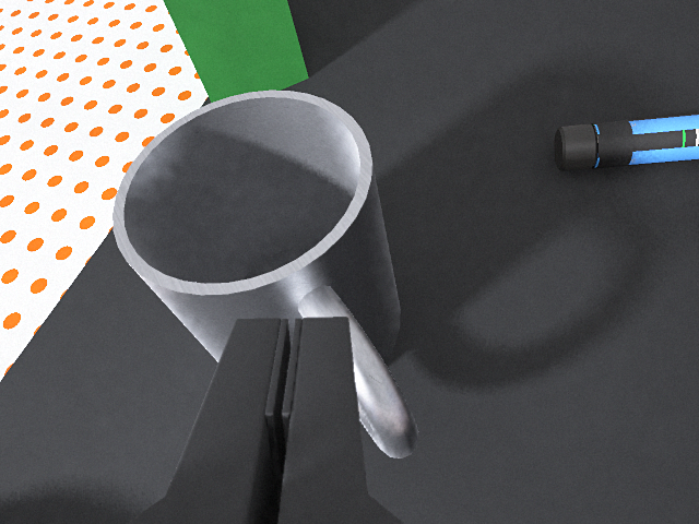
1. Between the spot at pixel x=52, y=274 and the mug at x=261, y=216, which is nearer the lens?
The mug at x=261, y=216
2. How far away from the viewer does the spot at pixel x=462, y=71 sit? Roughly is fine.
26 centimetres
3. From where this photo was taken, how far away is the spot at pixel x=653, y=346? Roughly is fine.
18 centimetres
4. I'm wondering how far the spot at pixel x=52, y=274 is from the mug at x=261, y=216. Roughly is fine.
11 centimetres
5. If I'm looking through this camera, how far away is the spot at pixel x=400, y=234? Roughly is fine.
22 centimetres
